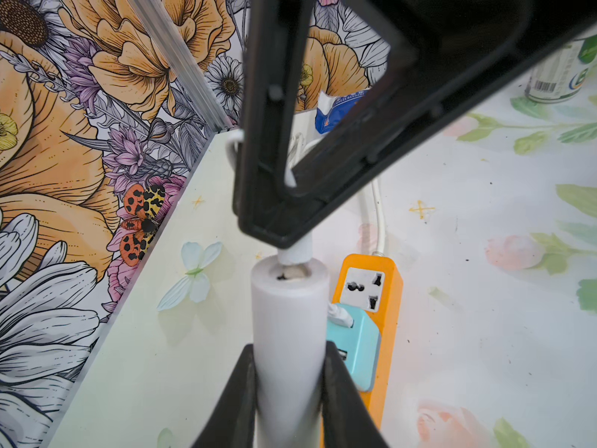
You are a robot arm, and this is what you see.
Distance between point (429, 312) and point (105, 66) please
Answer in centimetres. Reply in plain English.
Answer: Measured point to point, point (429, 312) and point (105, 66) are 58 cm apart.
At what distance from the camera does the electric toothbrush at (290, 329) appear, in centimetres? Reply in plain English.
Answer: The electric toothbrush at (290, 329) sits 7 cm from the camera.
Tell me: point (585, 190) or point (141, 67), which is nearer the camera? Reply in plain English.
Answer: The nearer to the camera, of point (585, 190) and point (141, 67), is point (585, 190).
